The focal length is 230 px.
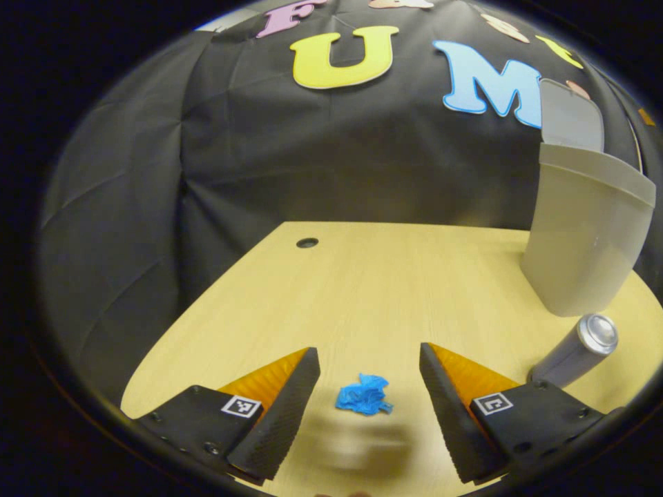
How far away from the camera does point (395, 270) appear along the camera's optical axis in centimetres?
42.6

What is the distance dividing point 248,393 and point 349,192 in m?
0.62

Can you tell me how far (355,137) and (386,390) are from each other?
629mm

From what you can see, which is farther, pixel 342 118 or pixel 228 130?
pixel 228 130

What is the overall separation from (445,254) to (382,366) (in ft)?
1.11

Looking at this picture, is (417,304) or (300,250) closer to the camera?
(417,304)

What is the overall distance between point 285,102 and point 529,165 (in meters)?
0.75

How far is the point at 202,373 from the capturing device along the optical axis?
227 millimetres

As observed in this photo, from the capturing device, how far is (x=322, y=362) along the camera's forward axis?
24.8 centimetres

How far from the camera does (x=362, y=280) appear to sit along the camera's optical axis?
40.6 centimetres

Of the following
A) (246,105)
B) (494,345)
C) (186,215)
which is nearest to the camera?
(494,345)

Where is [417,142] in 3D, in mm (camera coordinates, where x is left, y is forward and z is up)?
(-215, 494, 327)

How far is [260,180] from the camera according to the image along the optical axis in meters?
0.68

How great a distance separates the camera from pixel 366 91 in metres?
0.45

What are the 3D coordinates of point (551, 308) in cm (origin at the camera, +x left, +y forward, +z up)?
(-37.6, 22.4, -11.9)

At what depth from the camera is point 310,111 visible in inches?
20.40

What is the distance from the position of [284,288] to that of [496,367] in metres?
0.38

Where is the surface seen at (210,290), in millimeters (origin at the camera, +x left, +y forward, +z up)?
(262, 413, -95)

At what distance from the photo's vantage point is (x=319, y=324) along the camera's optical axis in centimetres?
31.3

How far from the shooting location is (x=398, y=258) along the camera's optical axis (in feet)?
1.53

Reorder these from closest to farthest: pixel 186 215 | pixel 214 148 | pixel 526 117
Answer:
pixel 526 117
pixel 214 148
pixel 186 215

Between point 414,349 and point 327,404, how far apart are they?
0.14 metres
